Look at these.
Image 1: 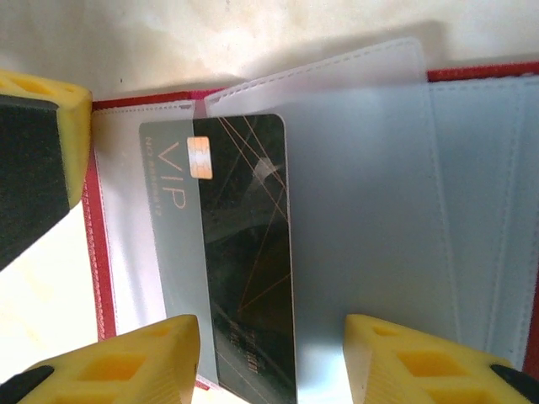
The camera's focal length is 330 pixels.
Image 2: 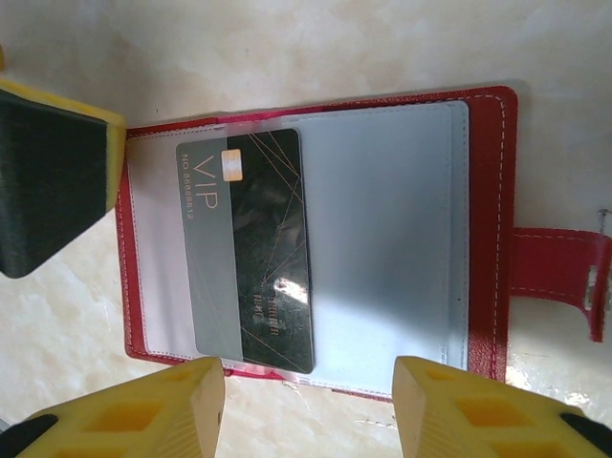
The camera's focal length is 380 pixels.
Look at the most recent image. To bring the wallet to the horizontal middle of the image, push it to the left.
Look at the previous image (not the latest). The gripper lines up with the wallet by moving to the left.
